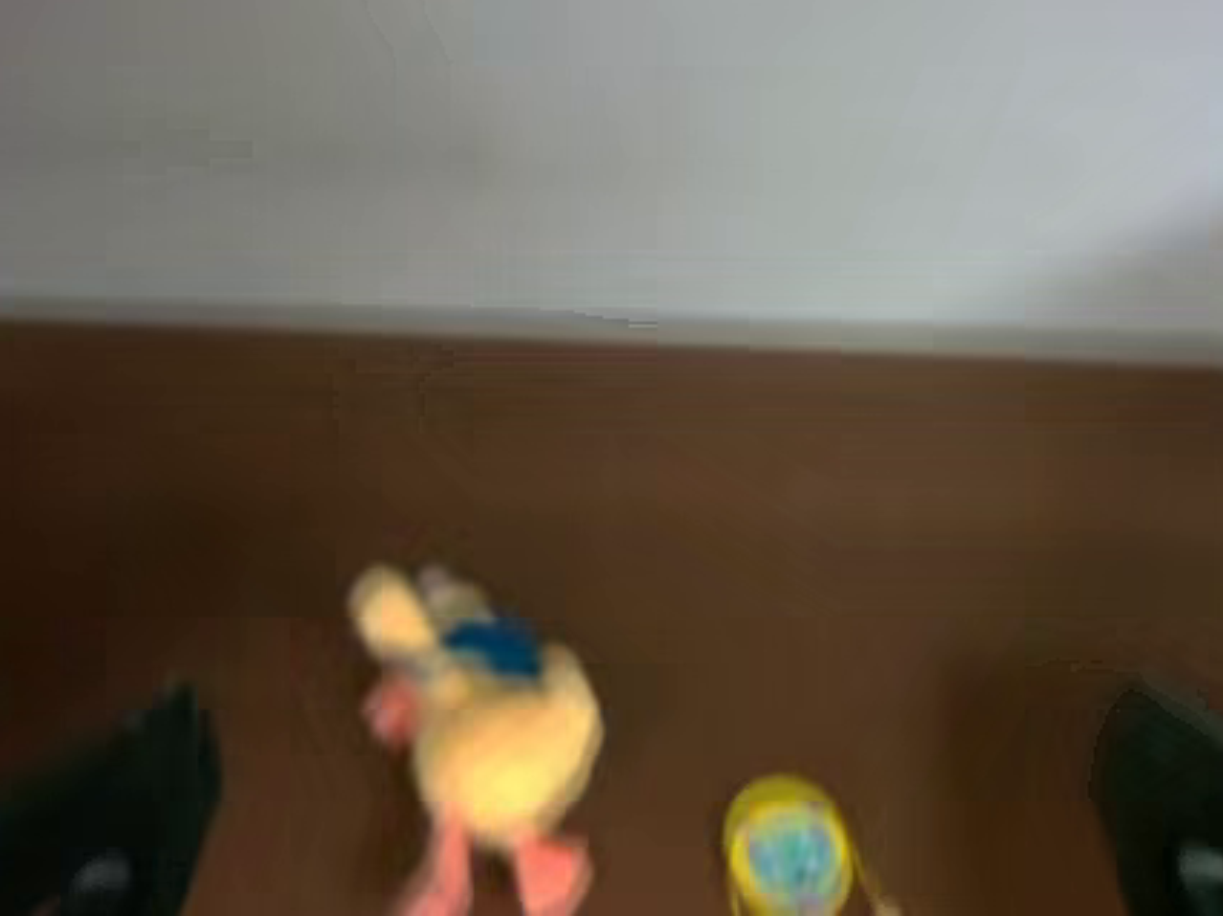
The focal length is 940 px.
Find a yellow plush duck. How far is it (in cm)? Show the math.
Position in the image: (480, 702)
Edges: (413, 751), (597, 719)
Span in pixels = sqrt((597 - 413)^2 + (751 - 719)^2) = 187 px
Actual span: about 7.6 cm
Distance from the camera = focal length * actual span / span in pixels = 940 * 7.6 / 187 = 38.2 cm
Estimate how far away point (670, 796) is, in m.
0.411
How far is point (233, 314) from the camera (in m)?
0.646
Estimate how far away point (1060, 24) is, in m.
0.476
